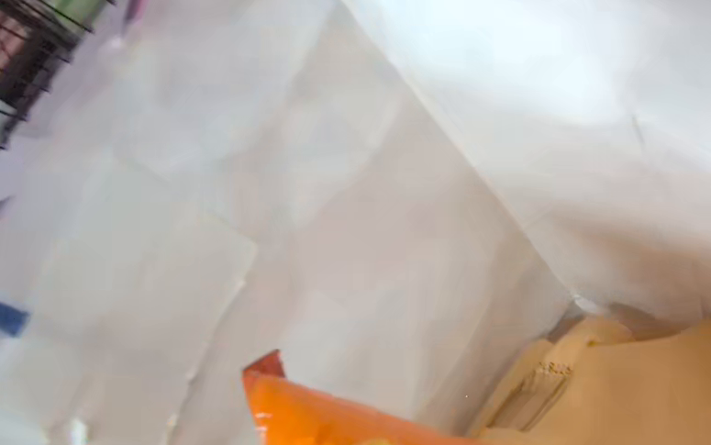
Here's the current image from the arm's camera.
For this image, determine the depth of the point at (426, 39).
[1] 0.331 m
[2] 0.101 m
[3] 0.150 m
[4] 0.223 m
[3] 0.150 m
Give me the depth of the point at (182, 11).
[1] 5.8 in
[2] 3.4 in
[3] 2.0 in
[1] 5.8 in
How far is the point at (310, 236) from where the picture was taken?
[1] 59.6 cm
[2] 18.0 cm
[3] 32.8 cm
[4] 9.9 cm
[2] 18.0 cm
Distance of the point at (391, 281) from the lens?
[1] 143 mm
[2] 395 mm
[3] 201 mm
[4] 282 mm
[3] 201 mm
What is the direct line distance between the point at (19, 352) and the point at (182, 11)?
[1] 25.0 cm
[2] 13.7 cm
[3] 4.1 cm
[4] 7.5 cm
[4] 7.5 cm
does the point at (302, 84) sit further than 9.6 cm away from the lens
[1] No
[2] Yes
[2] Yes
